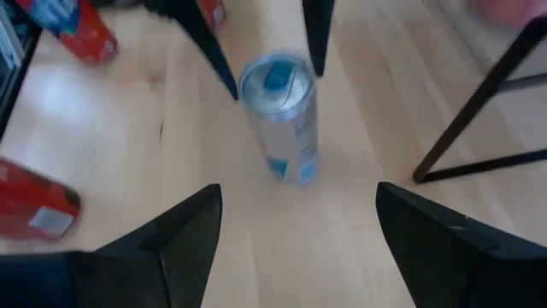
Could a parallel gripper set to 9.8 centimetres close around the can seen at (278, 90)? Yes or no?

Yes.

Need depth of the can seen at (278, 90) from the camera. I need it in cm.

17.7 centimetres.

